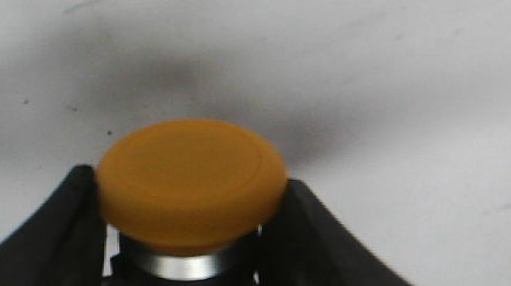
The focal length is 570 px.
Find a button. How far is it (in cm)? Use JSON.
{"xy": [186, 185], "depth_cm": 10.8}
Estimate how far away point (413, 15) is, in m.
0.16
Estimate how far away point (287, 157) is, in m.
0.17
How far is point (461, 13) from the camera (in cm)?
16.5
